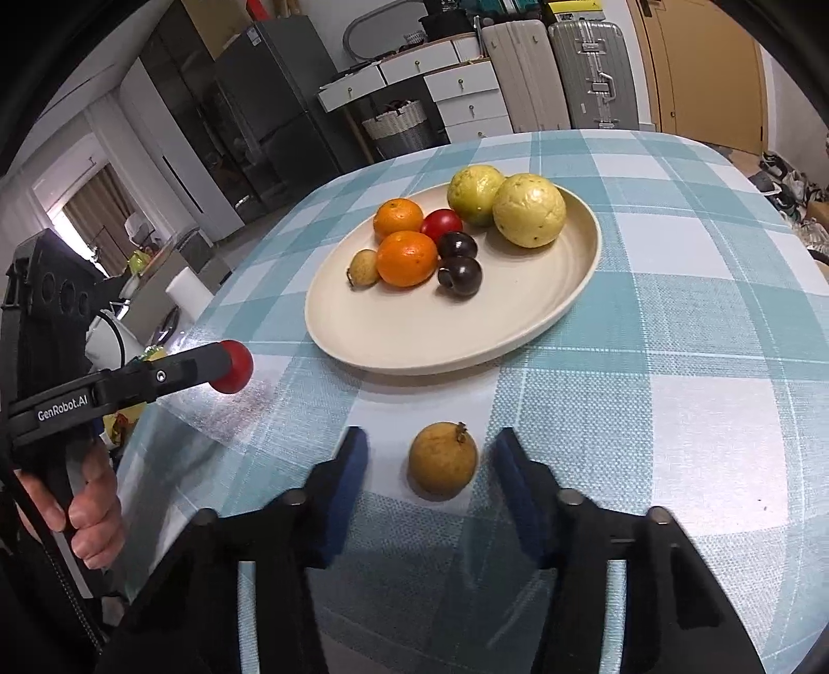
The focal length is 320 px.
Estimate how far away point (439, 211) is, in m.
0.20
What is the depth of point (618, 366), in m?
0.12
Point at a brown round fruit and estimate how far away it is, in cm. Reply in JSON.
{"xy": [444, 452], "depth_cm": 10.8}
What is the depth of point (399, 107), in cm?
140.0
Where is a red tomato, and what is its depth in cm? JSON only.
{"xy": [240, 373], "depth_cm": 15.1}
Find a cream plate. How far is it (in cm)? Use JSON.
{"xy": [378, 328], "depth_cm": 18.9}
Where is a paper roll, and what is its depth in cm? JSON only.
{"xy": [185, 289], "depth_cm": 49.4}
